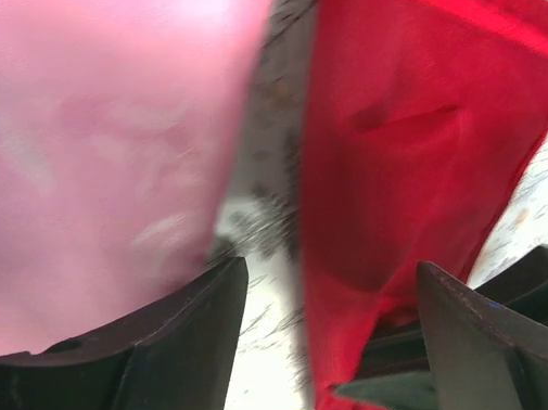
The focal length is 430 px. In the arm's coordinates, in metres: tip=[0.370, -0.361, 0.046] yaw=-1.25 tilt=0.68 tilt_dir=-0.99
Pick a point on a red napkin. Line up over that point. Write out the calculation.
Red napkin: pixel (446, 68)
Going straight down, the gripper lands at: (311, 252)
Gap right in the picture ~ 0.066 m
Gap up in the picture ~ 0.051 m
Picture right, in the arm's axes = (cos(yaw), sin(yaw)) = (cos(-1.25), sin(-1.25)) = (0.315, -0.949)
Picture up, in the arm's axes = (-sin(yaw), cos(yaw)) = (0.949, 0.315)
Move = gap right * picture right + gap up * picture up = 0.066 * (0.315, -0.949) + 0.051 * (0.949, 0.315) = (0.069, -0.047) m
Goal = tip + move = (0.370, -0.361) + (0.069, -0.047) = (0.439, -0.408) m
Length of the move = sqrt(0.069**2 + (-0.047)**2) = 0.083 m
Lined up already (within 0.02 m)? 0.083 >= 0.02, so no
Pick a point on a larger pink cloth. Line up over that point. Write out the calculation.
Larger pink cloth: pixel (126, 54)
Going straight down, the gripper lands at: (311, 252)
Gap right in the picture ~ -0.040 m
Gap up in the picture ~ 0.079 m
Picture right, in the arm's axes = (cos(yaw), sin(yaw)) = (cos(-1.25), sin(-1.25)) = (0.315, -0.949)
Picture up, in the arm's axes = (-sin(yaw), cos(yaw)) = (0.949, 0.315)
Move = gap right * picture right + gap up * picture up = -0.040 * (0.315, -0.949) + 0.079 * (0.949, 0.315) = (0.062, 0.063) m
Goal = tip + move = (0.370, -0.361) + (0.062, 0.063) = (0.432, -0.298) m
Length of the move = sqrt(0.062**2 + 0.063**2) = 0.088 m
Lined up already (within 0.02 m)? 0.088 >= 0.02, so no
